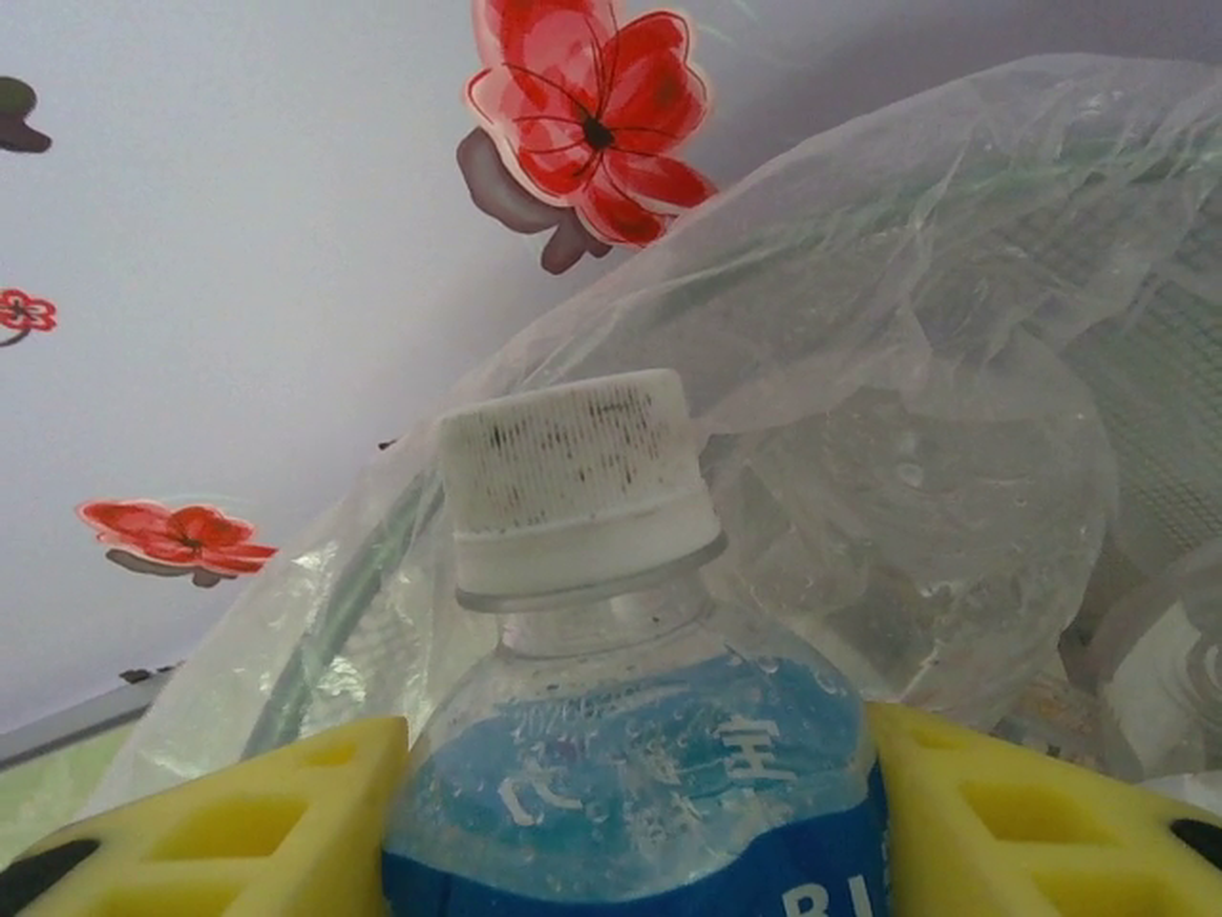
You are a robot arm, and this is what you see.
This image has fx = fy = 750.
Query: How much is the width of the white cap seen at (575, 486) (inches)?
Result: approximately 1.1 in
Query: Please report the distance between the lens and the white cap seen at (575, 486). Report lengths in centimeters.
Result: approximately 8.1 cm
